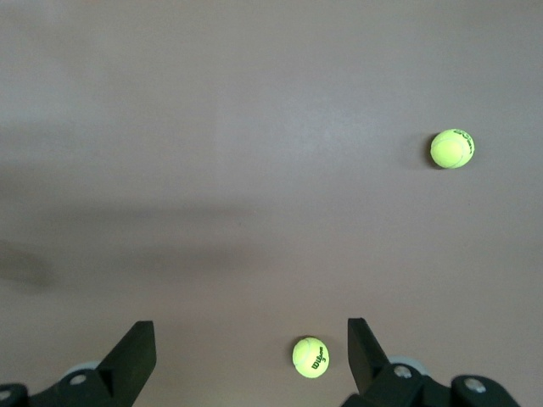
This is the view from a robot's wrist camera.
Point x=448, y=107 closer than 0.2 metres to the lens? no
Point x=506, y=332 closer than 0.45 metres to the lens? no
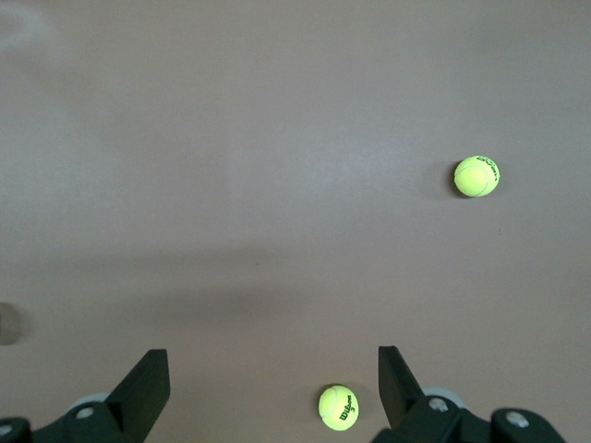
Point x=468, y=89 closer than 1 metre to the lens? yes
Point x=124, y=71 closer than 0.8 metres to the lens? yes
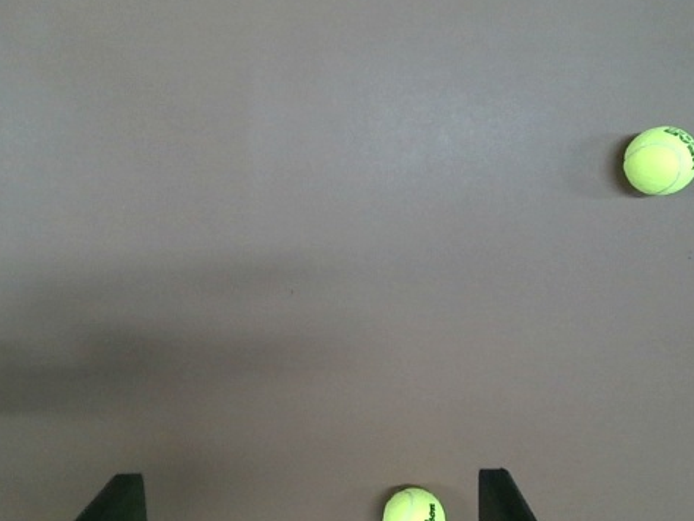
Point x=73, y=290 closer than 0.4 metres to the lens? no
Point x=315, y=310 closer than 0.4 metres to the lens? no
